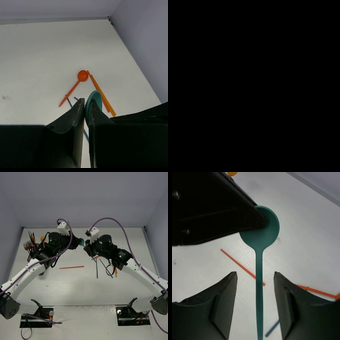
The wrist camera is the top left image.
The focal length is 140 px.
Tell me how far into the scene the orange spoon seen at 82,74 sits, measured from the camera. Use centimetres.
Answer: ~51.9 centimetres.
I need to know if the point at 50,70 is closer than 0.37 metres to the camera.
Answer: Nope.
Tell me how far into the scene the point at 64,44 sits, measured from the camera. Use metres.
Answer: ~0.565 metres.
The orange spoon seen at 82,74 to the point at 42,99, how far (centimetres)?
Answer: ~17.1 centimetres.
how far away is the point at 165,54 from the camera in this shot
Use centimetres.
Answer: ~63.5 centimetres.
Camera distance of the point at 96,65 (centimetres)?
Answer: ~58.9 centimetres.
